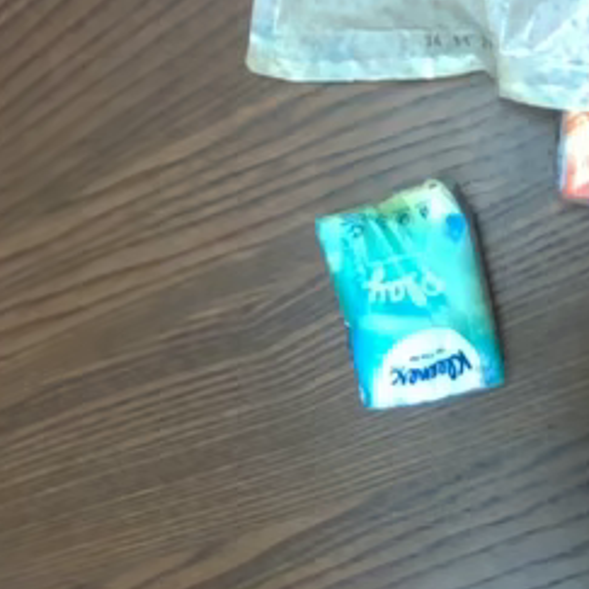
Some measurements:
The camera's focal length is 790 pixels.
Q1. If you stood behind the camera looking the way it points, which hand would be on the side of the teal tissue pack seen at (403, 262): right or left?
A) left B) right
A1. B)

Q2. To get the teal tissue pack out of the picture by the shortest sideways route, do I slide it right or left?
A) left B) right
A2. B)

